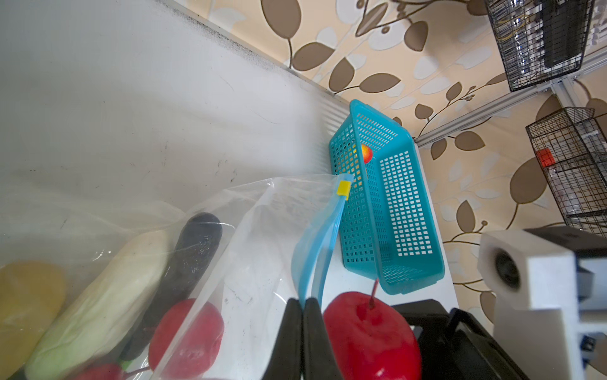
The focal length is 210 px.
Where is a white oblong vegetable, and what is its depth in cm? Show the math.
Location: (93, 325)
Endpoints: (82, 292), (126, 333)
Size in pixels = √((126 - 82)² + (333 - 292)²) = 60 px
True size ≈ 5.0 cm
Depth = focal length · true size / size in pixels = 210 · 5.0 / 60 = 17.5 cm
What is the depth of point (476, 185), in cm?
77.3
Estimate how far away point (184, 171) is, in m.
0.29
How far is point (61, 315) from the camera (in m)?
0.17
